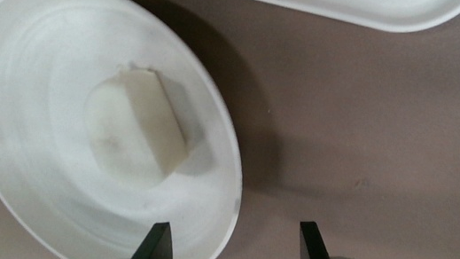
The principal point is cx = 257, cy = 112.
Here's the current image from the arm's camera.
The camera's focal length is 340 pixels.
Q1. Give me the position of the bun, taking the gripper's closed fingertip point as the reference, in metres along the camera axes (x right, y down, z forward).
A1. [-0.053, -0.050, 0.018]

